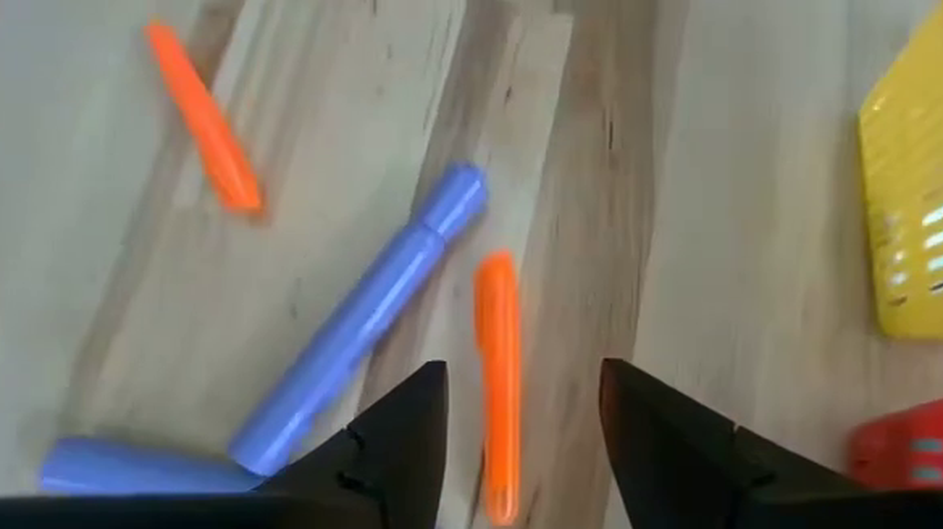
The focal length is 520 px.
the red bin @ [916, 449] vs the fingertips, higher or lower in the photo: Lower.
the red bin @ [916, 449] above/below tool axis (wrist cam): Down by 34 mm.
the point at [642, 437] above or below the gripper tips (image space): Below.
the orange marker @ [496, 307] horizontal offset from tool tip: Left by 6 mm.
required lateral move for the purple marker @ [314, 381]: Left.
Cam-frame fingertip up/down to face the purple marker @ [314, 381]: Down.
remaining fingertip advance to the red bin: 20 mm.
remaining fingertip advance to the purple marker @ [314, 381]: 47 mm.
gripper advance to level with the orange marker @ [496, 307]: 67 mm.
